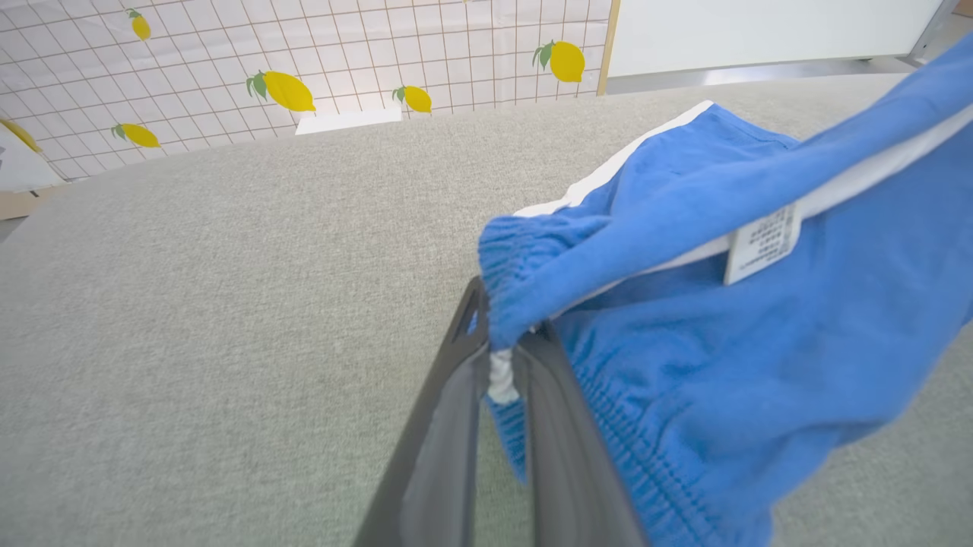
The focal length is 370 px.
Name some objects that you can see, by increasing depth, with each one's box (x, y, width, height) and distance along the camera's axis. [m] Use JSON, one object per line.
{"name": "lemon print tablecloth", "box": [0, 0, 611, 180], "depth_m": 0.696}
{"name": "white board", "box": [295, 106, 107, 29], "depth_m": 0.799}
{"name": "white board", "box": [608, 0, 333, 77], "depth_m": 0.967}

